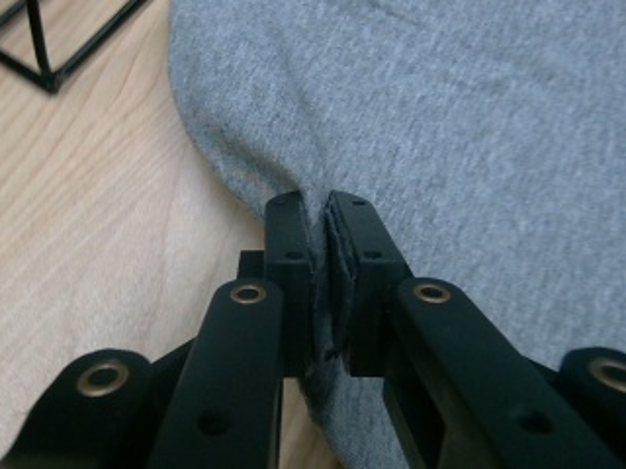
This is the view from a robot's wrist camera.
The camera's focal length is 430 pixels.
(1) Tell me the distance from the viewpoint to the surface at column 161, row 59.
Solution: 14.1cm.
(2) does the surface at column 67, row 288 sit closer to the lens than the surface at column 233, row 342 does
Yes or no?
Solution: No.
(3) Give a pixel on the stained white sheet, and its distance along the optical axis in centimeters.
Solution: Not in view.
